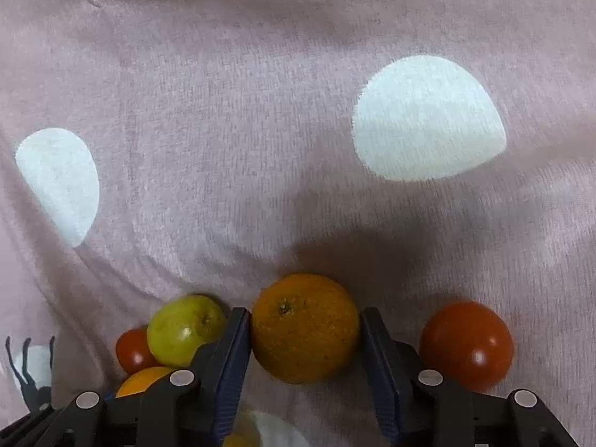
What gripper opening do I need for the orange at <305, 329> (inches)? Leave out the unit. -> 1.4
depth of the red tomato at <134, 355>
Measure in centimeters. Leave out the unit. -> 13.8
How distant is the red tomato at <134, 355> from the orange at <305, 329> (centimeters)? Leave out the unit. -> 9.7
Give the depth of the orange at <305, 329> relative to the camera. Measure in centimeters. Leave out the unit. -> 10.1
